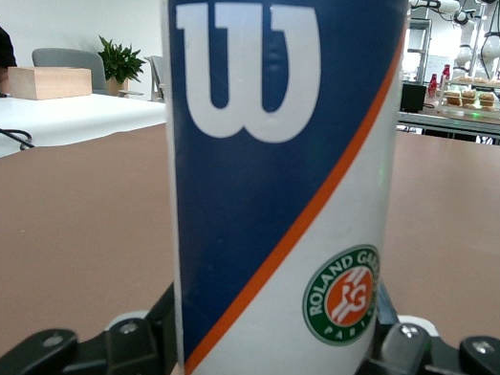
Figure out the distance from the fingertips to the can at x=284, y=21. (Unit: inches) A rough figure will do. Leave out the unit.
5
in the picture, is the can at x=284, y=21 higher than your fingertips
yes
